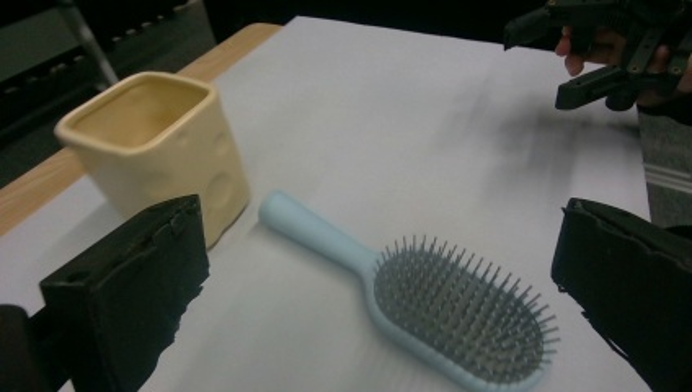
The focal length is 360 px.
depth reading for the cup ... 8.1 inches
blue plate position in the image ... no blue plate visible
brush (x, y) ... <456, 319>
